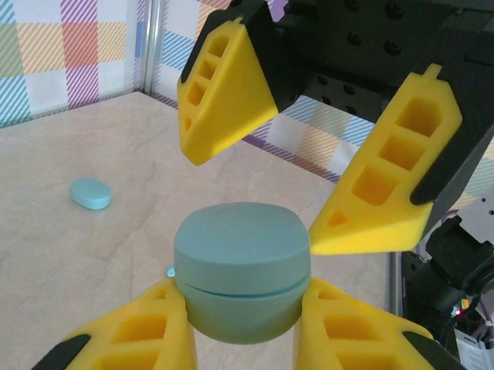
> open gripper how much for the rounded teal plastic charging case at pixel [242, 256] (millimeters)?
35 millimeters
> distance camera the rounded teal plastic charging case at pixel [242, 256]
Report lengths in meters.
0.071 meters
